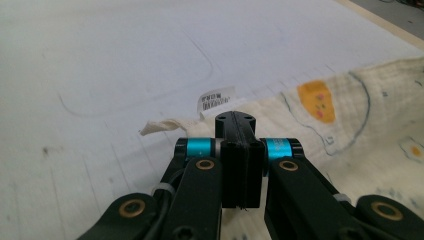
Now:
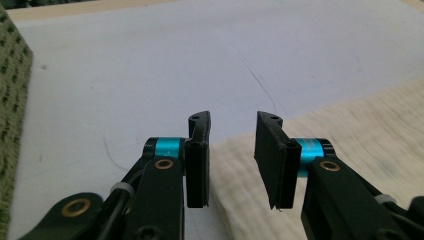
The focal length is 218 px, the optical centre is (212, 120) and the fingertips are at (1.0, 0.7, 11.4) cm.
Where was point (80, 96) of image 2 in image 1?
[32, 63]
